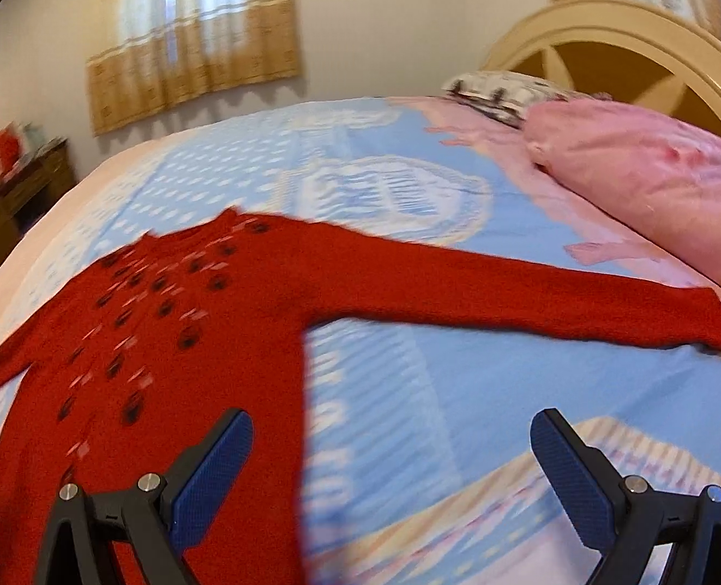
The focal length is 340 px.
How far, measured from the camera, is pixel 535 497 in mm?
119

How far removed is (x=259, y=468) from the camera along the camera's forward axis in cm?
16.1

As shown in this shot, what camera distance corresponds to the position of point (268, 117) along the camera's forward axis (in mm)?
1061

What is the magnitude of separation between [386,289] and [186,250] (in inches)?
10.89

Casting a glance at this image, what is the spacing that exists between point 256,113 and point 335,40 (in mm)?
982

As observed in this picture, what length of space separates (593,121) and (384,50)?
1804 millimetres

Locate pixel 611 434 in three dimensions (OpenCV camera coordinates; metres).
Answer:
(0.134, 0.075, 0.131)

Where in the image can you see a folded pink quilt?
(676, 183)

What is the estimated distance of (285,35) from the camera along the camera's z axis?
1.533m

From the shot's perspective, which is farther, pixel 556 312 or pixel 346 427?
pixel 556 312

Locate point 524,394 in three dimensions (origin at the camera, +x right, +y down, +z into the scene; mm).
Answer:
(100, 62, 181)

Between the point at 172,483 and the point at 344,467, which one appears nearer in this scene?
the point at 172,483

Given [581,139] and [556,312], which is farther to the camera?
[581,139]

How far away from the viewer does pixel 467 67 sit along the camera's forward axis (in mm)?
1605

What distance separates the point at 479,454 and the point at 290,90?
7.273 ft

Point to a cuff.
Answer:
[715,326]

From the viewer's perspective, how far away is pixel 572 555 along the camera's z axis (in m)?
0.091

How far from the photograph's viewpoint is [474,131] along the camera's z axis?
0.725 m

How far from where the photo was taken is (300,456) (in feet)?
0.545
